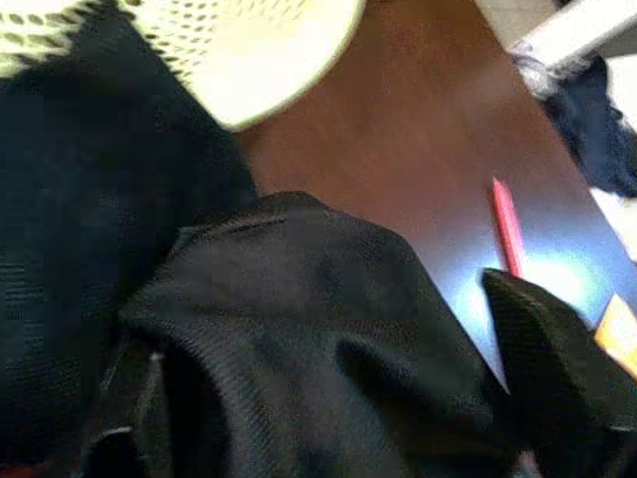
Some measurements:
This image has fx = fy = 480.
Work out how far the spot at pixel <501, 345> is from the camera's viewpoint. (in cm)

10.4

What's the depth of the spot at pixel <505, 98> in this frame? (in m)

0.371

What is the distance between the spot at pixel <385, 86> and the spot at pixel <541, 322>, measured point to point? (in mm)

251

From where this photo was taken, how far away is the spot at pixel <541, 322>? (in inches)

3.5

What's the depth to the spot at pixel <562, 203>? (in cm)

37.2

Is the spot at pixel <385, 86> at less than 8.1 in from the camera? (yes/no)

No.

